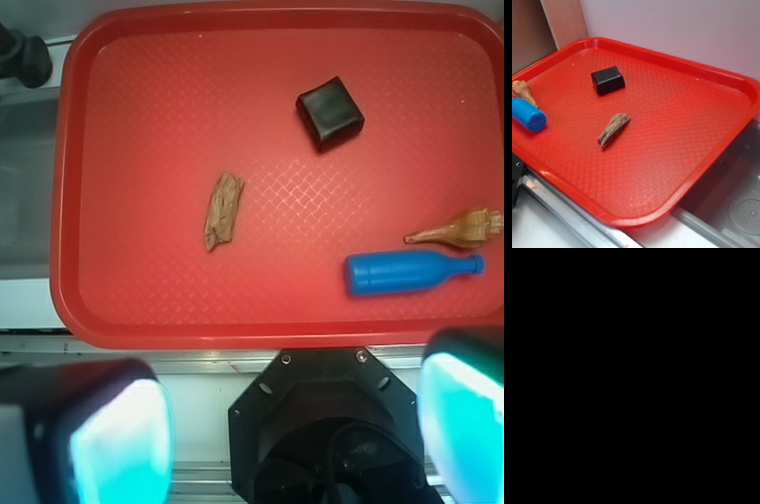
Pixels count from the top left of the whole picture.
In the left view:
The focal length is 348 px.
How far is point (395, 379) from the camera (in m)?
0.27
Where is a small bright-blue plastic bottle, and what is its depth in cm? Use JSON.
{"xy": [408, 274], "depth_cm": 26.6}
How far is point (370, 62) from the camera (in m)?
0.30
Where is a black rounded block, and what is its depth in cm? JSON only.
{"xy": [332, 111], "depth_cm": 27.4}
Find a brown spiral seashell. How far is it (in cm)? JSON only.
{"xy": [462, 227], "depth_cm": 27.6}
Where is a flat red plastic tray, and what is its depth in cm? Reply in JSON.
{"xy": [293, 325], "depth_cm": 28.0}
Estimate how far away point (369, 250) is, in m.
0.29
